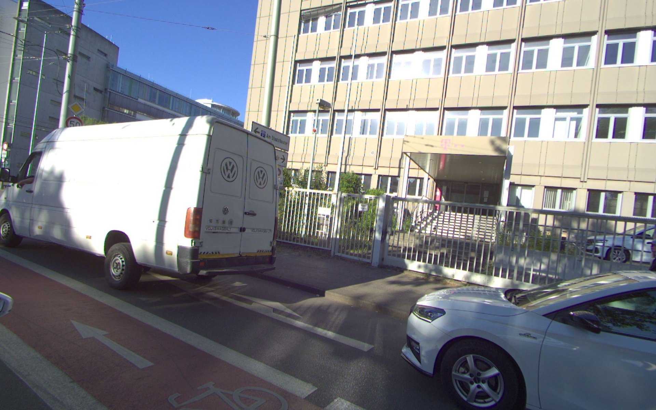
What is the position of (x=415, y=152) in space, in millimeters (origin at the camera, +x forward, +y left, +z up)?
(16644, -4263, 2934)

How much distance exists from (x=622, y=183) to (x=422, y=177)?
12.2 m

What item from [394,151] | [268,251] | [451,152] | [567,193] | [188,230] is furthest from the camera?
[394,151]

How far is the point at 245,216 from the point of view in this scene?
17.2ft

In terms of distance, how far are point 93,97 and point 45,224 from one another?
2560 inches

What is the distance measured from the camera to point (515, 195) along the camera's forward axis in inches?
940

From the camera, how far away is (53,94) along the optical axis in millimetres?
51165

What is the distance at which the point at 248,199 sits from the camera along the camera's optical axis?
207 inches

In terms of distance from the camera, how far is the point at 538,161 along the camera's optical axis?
22955 mm

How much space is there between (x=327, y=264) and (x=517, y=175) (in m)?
19.6

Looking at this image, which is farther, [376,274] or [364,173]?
[364,173]

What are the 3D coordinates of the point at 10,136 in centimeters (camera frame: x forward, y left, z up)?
(4870, 4608, 1083)

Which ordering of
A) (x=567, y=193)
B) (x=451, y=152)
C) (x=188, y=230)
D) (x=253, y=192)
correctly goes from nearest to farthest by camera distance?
(x=188, y=230) → (x=253, y=192) → (x=451, y=152) → (x=567, y=193)

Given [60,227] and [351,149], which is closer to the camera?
[60,227]

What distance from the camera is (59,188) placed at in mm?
6022

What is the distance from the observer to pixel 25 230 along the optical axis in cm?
652

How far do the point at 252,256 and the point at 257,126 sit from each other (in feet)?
18.8

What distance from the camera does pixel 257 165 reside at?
544 centimetres

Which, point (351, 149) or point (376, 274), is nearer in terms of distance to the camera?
point (376, 274)

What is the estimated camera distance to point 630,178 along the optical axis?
2069 centimetres

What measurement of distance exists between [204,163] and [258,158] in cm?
110

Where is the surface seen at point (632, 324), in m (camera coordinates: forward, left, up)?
(3.53, -3.17, -1.11)

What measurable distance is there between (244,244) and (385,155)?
23.8m
